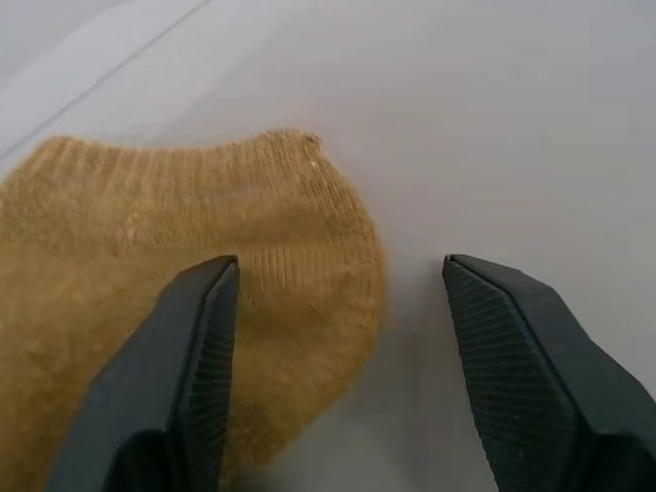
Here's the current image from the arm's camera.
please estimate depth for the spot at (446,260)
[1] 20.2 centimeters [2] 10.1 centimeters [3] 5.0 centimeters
[2]

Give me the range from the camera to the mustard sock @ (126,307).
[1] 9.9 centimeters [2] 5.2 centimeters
[1]

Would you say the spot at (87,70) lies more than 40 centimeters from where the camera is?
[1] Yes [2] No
[2]

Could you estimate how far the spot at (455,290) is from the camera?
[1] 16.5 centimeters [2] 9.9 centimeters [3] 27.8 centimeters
[2]

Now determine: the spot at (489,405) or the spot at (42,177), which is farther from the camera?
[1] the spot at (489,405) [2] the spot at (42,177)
[2]

